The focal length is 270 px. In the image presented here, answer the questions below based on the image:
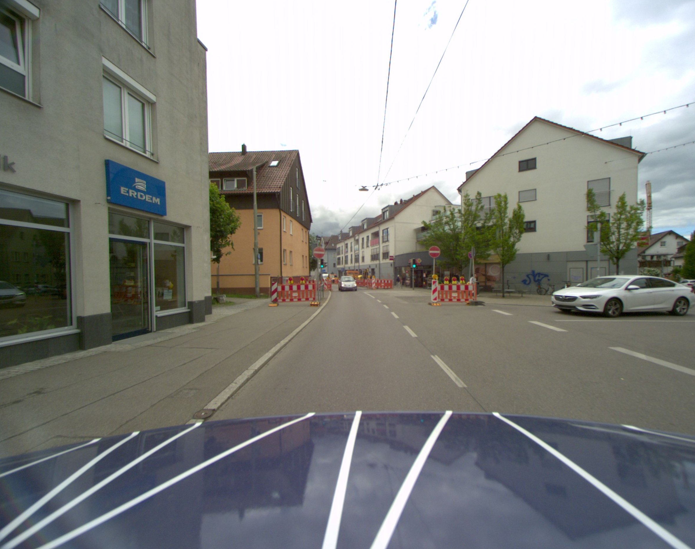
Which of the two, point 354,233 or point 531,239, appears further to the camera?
point 354,233

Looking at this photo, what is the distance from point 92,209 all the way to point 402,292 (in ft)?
71.2

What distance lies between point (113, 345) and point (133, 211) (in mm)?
3072

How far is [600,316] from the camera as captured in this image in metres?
8.42

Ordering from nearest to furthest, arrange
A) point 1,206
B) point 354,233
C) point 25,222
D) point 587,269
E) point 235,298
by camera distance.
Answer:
point 1,206
point 25,222
point 235,298
point 587,269
point 354,233

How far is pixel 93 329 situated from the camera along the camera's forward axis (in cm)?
565

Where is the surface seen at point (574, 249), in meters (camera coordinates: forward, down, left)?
(21.24, -2.04, -18.79)

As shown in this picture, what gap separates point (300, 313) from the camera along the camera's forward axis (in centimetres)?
1162

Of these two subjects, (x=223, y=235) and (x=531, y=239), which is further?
(x=531, y=239)

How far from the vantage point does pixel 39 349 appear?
16.3ft

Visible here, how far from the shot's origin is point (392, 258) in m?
40.6

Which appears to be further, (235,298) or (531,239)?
(531,239)

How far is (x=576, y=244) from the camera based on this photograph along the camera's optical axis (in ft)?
69.3

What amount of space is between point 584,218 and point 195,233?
27.1 metres

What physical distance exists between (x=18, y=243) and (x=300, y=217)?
18.1m

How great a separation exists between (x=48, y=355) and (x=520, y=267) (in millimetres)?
28191

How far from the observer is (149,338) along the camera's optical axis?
7106 millimetres

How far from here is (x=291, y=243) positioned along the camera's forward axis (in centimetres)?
2385

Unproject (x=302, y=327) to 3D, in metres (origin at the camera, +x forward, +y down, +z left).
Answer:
(8.66, 1.72, 1.43)

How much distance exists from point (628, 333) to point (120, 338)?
1365 cm

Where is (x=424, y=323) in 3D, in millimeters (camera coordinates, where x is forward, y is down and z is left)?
(8824, 1659, -2596)

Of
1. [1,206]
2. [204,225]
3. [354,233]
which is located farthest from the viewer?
[354,233]

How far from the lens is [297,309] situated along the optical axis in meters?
13.1
